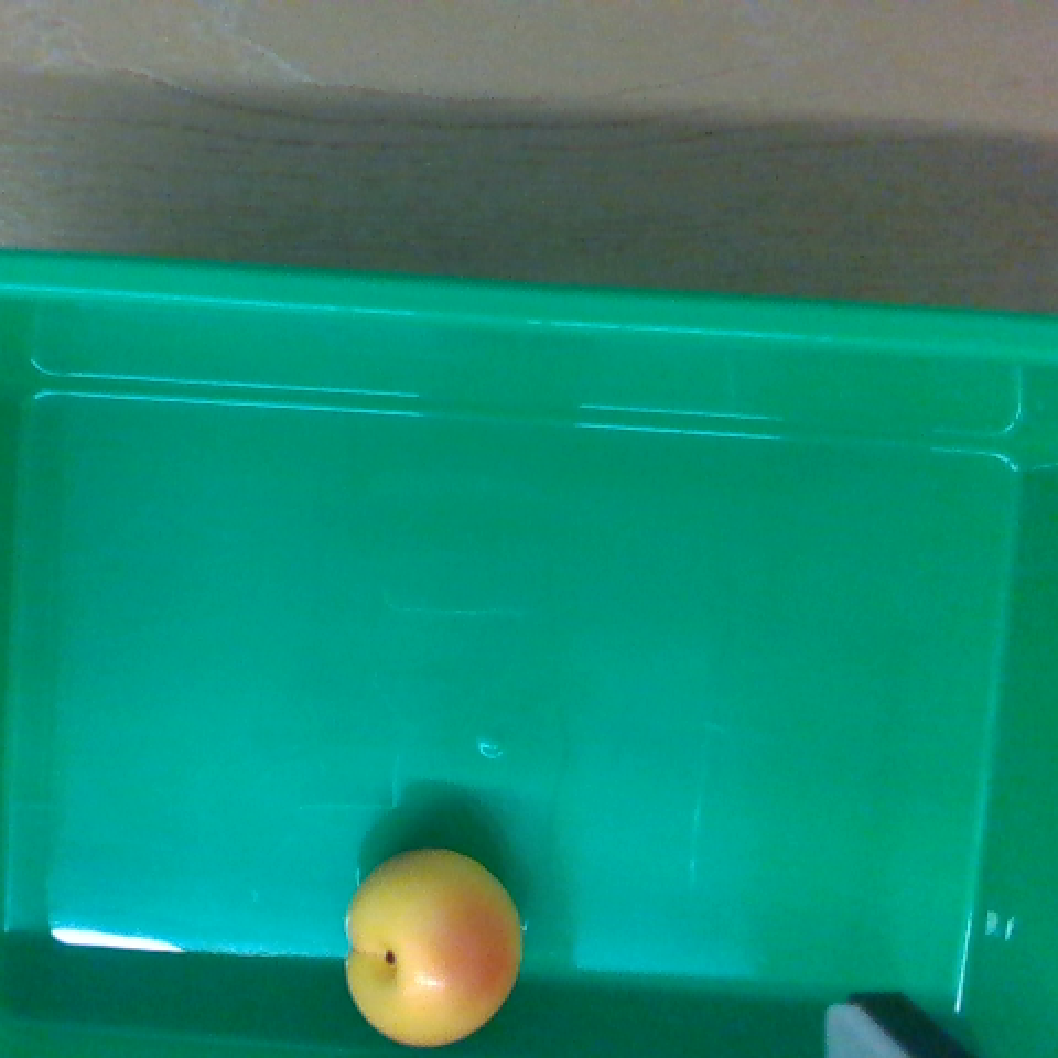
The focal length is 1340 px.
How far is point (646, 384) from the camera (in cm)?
40.7
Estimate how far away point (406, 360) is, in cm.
40.0
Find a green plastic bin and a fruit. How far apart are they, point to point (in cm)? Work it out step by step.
Green plastic bin: pixel (184, 589), depth ≈ 47.5 cm
Fruit: pixel (435, 924), depth ≈ 43.5 cm
Offset across the image ≈ 13.8 cm
Depth offset = 47.5 − 43.5 = 4.0 cm
Distance = √(offset across the image² + depth offset²) = √(13.8² + 4.0²) = 14.4 cm
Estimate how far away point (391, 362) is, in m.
0.403
